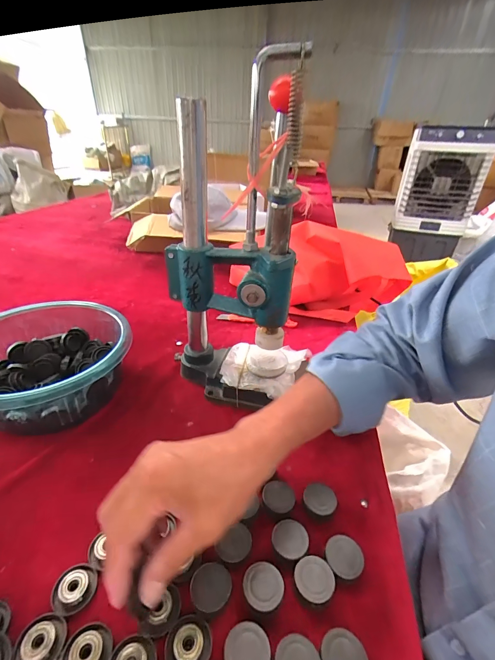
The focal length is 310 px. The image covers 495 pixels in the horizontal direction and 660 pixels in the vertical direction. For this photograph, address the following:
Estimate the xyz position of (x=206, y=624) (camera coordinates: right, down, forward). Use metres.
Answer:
(-0.032, 0.227, 0.239)

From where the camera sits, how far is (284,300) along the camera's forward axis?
0.383 m

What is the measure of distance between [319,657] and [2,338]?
0.514m

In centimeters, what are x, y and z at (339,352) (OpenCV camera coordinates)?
(9.6, 2.4, 32.5)

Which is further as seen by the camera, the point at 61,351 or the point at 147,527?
the point at 61,351

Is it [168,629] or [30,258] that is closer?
[168,629]

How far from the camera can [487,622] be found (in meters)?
0.250

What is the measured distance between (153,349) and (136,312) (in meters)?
0.147

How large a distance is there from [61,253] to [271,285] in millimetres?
831

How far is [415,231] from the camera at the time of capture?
8.100 ft

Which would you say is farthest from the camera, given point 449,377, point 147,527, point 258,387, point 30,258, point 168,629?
point 30,258

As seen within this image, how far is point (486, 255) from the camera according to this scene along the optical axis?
0.942ft

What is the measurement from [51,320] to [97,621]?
386mm

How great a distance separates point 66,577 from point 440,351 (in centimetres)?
39.0

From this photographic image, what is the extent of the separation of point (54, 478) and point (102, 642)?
16.4 cm

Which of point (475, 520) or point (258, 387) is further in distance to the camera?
point (258, 387)

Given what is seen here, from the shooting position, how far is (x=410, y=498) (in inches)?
22.86

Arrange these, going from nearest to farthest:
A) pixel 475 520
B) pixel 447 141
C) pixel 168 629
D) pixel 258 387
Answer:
pixel 168 629 → pixel 475 520 → pixel 258 387 → pixel 447 141

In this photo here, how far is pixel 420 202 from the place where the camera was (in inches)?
94.85

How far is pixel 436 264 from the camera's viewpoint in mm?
1112

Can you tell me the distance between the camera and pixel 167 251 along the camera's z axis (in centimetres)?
38.9

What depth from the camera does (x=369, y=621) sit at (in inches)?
9.60

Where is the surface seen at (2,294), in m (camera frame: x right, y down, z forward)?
(-0.536, -0.078, 0.681)
